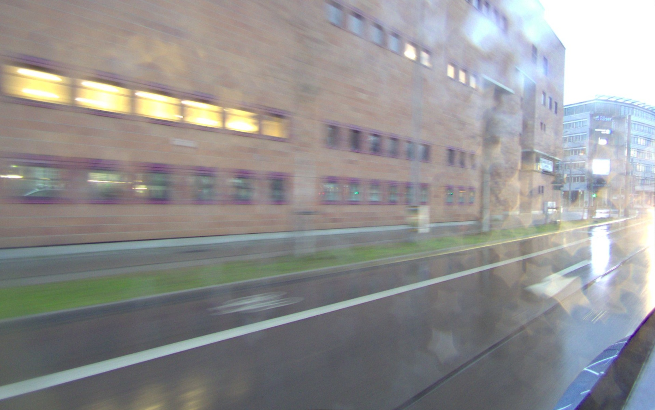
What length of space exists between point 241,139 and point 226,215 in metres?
2.24

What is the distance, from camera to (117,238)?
27.1 feet

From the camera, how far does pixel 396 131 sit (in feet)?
49.1

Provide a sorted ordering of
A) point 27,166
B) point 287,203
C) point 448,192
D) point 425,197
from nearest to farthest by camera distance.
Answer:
1. point 27,166
2. point 287,203
3. point 425,197
4. point 448,192

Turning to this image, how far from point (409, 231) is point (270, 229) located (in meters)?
4.74

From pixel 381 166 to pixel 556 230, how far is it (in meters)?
11.1

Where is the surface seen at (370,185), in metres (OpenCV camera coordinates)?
(2.02, -0.64, 14.24)

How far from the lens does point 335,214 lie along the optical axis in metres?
12.8

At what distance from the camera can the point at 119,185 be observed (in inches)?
332

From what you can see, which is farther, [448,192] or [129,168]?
[448,192]

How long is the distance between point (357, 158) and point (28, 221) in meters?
10.1

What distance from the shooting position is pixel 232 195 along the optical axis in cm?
1017

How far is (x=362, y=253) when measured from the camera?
904cm

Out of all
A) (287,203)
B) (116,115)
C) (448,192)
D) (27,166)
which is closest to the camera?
(27,166)

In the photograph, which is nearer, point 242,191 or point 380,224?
point 242,191

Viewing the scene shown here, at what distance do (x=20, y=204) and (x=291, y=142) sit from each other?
713 cm

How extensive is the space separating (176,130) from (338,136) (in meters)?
5.92

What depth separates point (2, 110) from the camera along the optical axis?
6.92 m

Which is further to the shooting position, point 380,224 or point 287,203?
point 380,224

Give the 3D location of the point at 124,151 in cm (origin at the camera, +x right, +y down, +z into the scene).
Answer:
(-488, -116, 831)

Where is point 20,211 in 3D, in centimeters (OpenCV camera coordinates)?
(-638, 21, 715)

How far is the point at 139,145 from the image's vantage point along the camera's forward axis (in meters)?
8.53

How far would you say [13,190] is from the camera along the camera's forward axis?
7.05 meters
